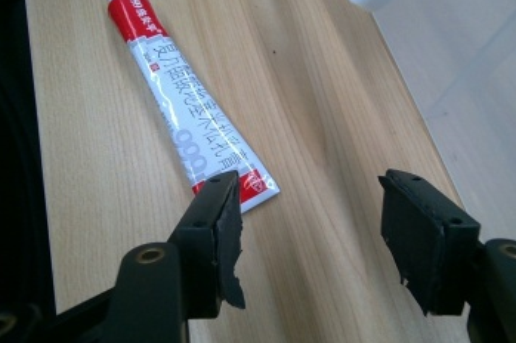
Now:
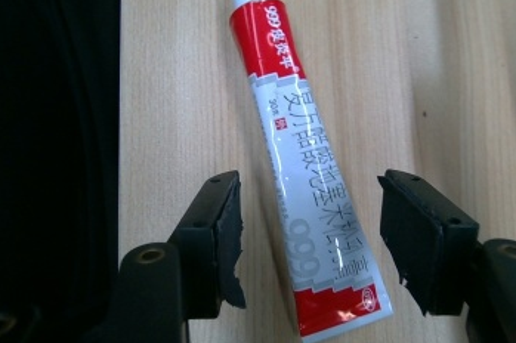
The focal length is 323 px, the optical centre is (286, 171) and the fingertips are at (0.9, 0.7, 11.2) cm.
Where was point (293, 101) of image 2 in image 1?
[160, 51]
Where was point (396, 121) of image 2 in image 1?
[254, 61]
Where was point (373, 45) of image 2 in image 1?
[225, 17]
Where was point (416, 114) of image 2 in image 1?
[267, 52]
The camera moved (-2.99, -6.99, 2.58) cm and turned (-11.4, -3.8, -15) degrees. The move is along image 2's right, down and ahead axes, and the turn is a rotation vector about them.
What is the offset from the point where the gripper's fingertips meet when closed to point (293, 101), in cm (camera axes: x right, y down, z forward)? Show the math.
In image 1: (160, 51)
Lens distortion: small
Without the rotation = (160, 51) rotated by (11.4, 3.8, 15) degrees = (218, -55)
Parallax in y = -55 - 101 = -156 px
Pixels from centre = -55 - 171 = -226 px
Depth = (focal length * move down - pixels from centre * move ahead) / parallax = (323 * (-6.99) - (-226) * 2.58) / (-156) = (-2257.77 - (-583.08)) / (-156) = -1674.69 / (-156) = 10.7 cm
Right of the camera = (x - centre x) * depth / focal length = (293 - 286) * 10.7 / 323 = 0.2 cm
Down from the camera = (y - centre y) * depth / focal length = (101 - 171) * 10.7 / 323 = -2.3 cm
From the fingertips = (right, down, depth) - fingertips = (0.2, -2.3, 10.7) - (0.9, 0.7, 11.2) = (-0.7, -3.0, -0.5) cm
Between the fingers? no
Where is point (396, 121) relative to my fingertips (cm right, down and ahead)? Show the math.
In image 1: (254, 61)
Lens distortion: small
Without the rotation = (254, 61) rotated by (11.4, 3.8, 15) degrees = (315, -18)
Parallax in y = -18 - 121 = -139 px
Pixels from centre = -18 - 171 = -189 px
Depth = (focal length * move down - pixels from centre * move ahead) / parallax = (323 * (-6.99) - (-189) * 2.58) / (-139) = (-2257.77 - (-487.62)) / (-139) = -1770.15 / (-139) = 12.7 cm
Right of the camera = (x - centre x) * depth / focal length = (396 - 286) * 12.7 / 323 = 4.3 cm
Down from the camera = (y - centre y) * depth / focal length = (121 - 171) * 12.7 / 323 = -2.0 cm
From the fingertips = (right, down, depth) - fingertips = (4.3, -2.0, 12.7) - (0.9, 0.7, 11.2) = (3.4, -2.7, 1.5) cm
Between the fingers? no
